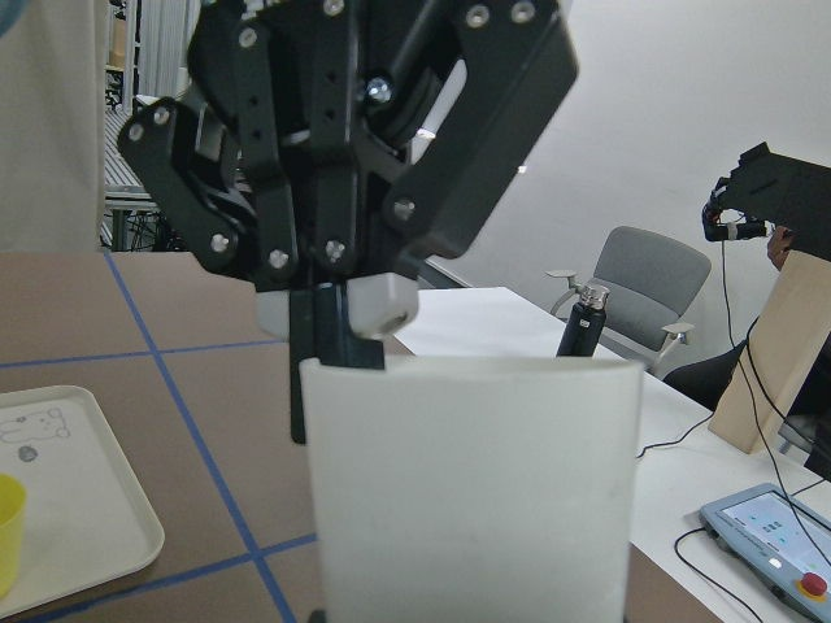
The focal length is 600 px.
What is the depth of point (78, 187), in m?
1.56
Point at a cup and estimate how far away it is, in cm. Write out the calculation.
Location: (13, 493)
Edges: (12, 478), (12, 584)
Apparent size = 584 − 478 = 106 px
Actual size ≈ 8.6 cm
Distance from the camera = focal length × actual size / apparent size = 600 × 8.6 / 106 = 48.7 cm
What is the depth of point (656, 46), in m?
2.65
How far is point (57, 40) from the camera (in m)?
1.43
